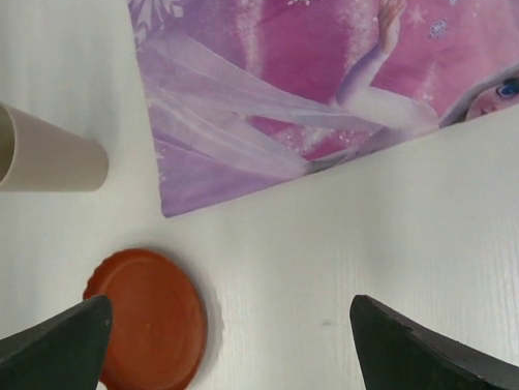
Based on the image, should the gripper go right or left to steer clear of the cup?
Right.
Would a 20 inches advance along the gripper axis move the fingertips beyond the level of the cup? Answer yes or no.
Yes.
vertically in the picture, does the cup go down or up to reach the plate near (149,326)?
Down.
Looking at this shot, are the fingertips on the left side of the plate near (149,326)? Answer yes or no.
No.
